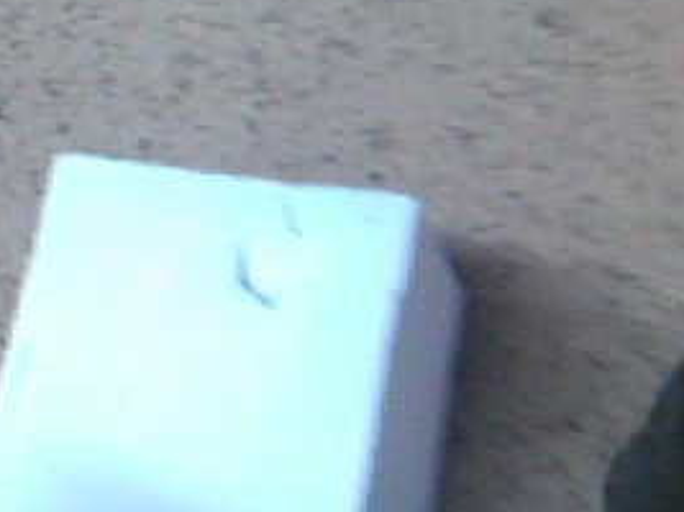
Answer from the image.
Query: What is the distance between the camera and the point at <216, 60>? Report lengths in centimeters. Reply in plain English.
Result: 27 cm from the camera.
Query: Report the point-to-point distance between the point at <585, 47> and the point at <339, 495>. Report lengths in centimeters. Reply in plain English.
Result: Looks like 12 cm.
Query: please estimate depth for the point at <585, 47>
Report lengths in centimeters. Reply in plain English.
Result: 25 cm from the camera.
Query: what is distance of the point at <160, 49> to the camera
Report lengths in centimeters. Reply in plain English.
Result: 27 cm.
Query: What's the range from the camera to the point at <382, 267>? Report lengths in centimeters. Reply in plain English.
Result: 19 cm or so.
Query: What's the as-the-crow-flies distance from the point at <216, 60> to the point at <664, 275>? Report lengths in centimeters. Reply in plain English.
Result: The distance is about 10 cm.
Query: How long would a straight line from the point at <382, 267> to the point at <160, 49> be? Report lengths in centimeters. Reply in plain English.
Result: Around 11 cm, point to point.
